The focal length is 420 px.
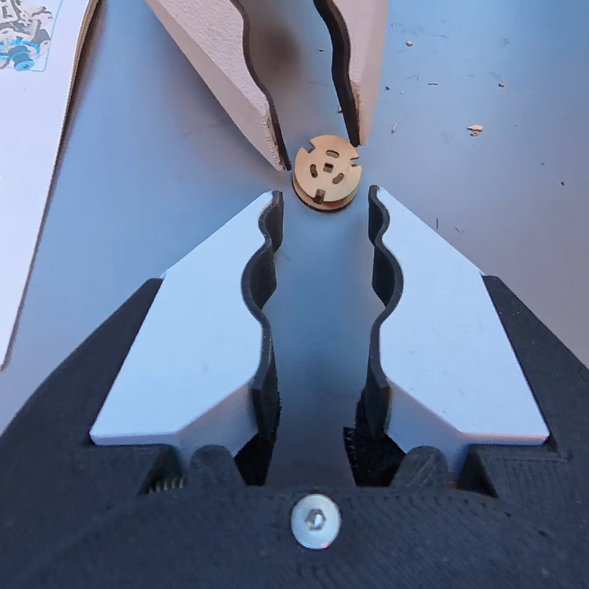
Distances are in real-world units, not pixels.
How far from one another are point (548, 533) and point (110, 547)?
0.174 ft

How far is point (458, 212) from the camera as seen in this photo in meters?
0.158

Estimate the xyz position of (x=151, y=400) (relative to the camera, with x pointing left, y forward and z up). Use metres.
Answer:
(0.023, 0.074, -0.016)

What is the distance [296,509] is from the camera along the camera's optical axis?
57mm

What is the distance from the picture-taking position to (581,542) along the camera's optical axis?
5.4 centimetres

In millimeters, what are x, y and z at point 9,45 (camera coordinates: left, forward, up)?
(105, 152, 93)

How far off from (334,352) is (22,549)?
0.330 ft

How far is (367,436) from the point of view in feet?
0.470

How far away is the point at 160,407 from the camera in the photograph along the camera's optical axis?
0.073 meters

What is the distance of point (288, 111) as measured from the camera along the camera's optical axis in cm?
16.0

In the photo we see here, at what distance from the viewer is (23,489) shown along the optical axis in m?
0.066

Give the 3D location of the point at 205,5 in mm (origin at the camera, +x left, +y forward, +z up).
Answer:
(24, 108, 81)

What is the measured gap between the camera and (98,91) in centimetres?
15.6

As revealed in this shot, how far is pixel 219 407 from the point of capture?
0.072 metres

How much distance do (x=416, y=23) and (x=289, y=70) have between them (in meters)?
0.066
